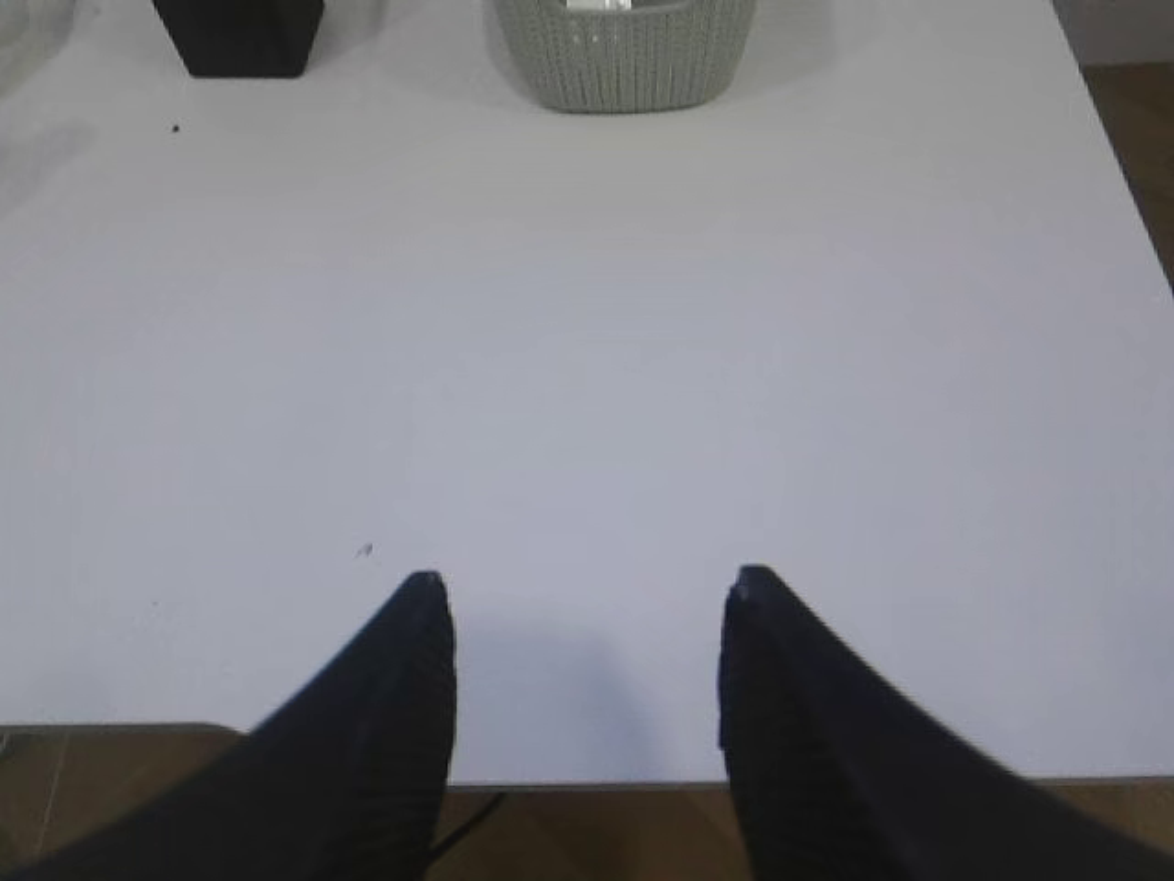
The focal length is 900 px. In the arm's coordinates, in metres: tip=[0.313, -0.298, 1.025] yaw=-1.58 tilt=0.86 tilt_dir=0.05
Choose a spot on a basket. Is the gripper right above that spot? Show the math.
Basket: at (622, 46)
Spot straight below the gripper: (612, 747)
Error right in the picture ≈ 0.014 m
Error up in the picture ≈ 0.346 m
Picture right, in the arm's axes = (cos(yaw), sin(yaw)) = (cos(-1.58), sin(-1.58)) = (-0.009, -1.000)
Picture up, in the arm's axes = (-sin(yaw), cos(yaw)) = (1.000, -0.009)
Move = error right * picture right + error up * picture up = 0.014 * (-0.009, -1.000) + 0.346 * (1.000, -0.009) = (0.346, -0.017) m
New position = tip + move = (0.313, -0.298) + (0.346, -0.017) = (0.659, -0.315) m
Length of the move = sqrt(0.346^2 + (-0.017)^2) = 0.346 m
Lined up (within 0.02 m)? 0.346 >= 0.02, so no
